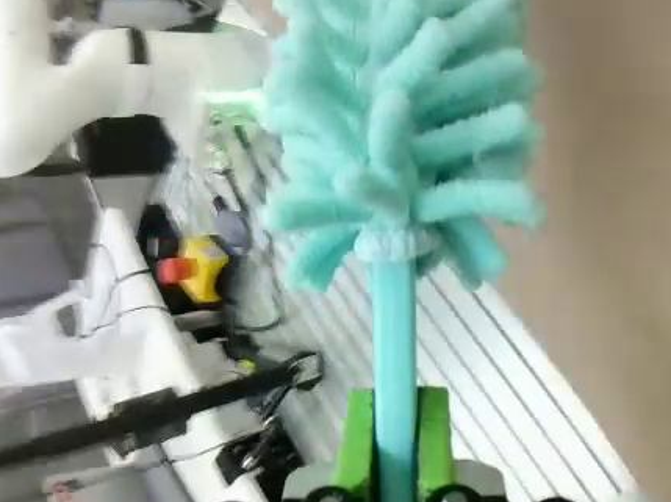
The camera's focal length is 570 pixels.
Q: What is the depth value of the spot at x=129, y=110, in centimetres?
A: 65.4 centimetres, roughly.
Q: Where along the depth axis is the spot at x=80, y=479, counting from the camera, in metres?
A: Looks like 0.882 metres.
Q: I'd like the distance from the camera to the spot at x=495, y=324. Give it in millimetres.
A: 501 millimetres from the camera.
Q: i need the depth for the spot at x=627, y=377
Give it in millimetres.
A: 284 millimetres from the camera.
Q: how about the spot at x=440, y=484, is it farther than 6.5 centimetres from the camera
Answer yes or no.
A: yes
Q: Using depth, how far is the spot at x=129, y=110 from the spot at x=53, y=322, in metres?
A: That's roughly 0.535 metres.
